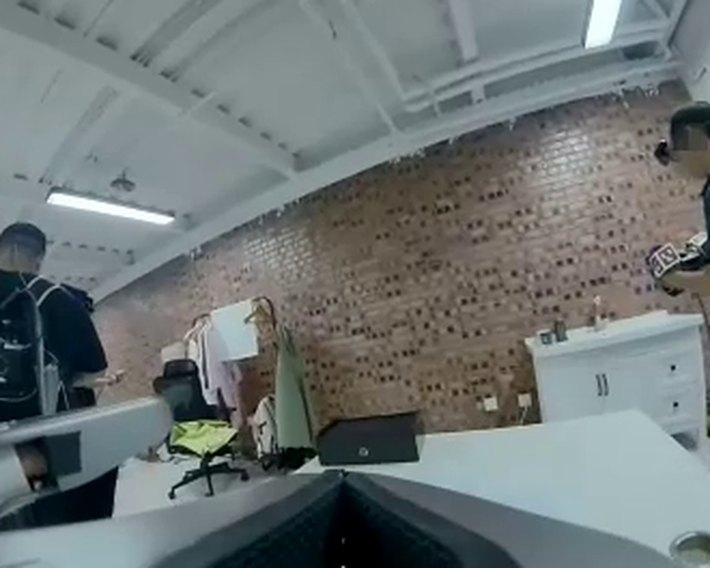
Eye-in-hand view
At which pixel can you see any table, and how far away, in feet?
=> <605, 474>, 1.3 feet
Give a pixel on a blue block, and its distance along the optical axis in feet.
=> no blue block in this image
